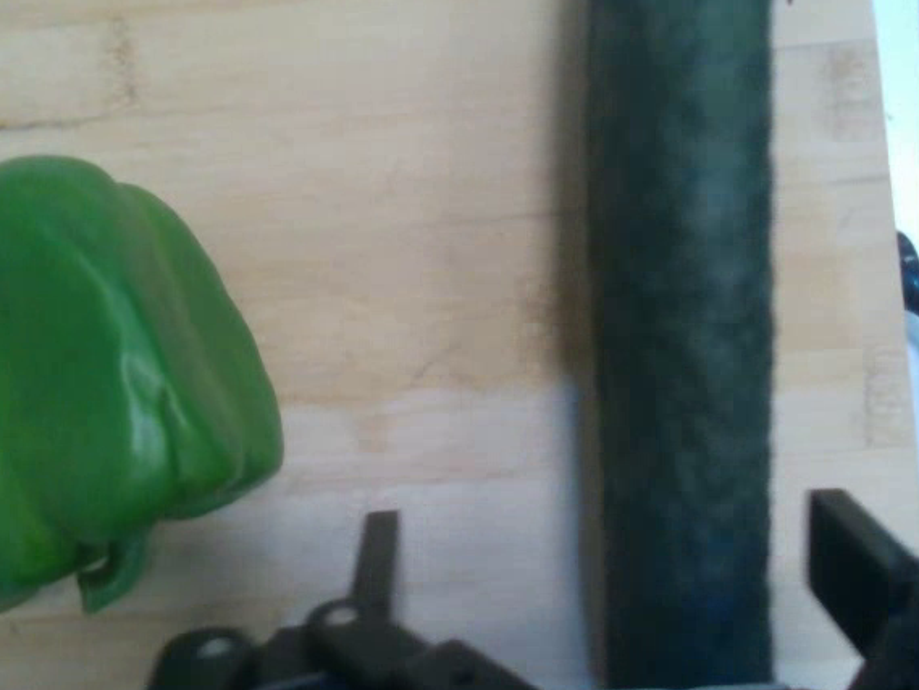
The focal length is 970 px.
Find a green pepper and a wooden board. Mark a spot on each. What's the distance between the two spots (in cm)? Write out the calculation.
Green pepper: at (91, 399), depth ≈ 17.2 cm
Wooden board: at (367, 147), depth ≈ 23.6 cm
Offset in the image plane ≈ 7.4 cm
Depth offset = 23.6 - 17.2 = 6.4 cm
Total distance = √(offset in the image plane² + depth offset²) = √(7.4² + 6.4²) = 9.8 cm
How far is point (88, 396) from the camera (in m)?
0.17
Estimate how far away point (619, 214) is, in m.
0.21
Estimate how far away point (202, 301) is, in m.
0.20
